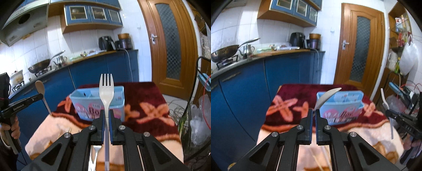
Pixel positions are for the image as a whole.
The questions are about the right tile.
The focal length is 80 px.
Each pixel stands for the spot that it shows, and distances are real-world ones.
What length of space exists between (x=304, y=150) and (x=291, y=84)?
16.43 inches

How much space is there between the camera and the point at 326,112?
24.9 centimetres

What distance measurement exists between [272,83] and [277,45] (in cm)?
77.2

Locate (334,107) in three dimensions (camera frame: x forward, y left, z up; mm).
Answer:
(240, -62, -55)

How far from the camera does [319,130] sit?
0.234 feet

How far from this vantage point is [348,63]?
1316 mm

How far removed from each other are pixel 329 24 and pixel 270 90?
1.524 metres

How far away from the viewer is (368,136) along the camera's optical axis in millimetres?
222

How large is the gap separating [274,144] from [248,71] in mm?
578

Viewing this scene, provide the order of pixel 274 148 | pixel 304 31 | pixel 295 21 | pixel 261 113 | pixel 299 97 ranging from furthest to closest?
pixel 304 31 > pixel 295 21 > pixel 261 113 > pixel 299 97 > pixel 274 148

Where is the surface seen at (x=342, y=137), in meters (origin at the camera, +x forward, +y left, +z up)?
(0.061, -0.025, -0.043)

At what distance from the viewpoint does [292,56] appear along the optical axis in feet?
2.528

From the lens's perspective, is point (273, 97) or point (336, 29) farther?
point (336, 29)

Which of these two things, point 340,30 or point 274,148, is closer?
point 274,148

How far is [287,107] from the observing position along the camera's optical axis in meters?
0.345

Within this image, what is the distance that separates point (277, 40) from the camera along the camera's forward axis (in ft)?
3.283

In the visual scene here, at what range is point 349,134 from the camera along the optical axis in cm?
5.9
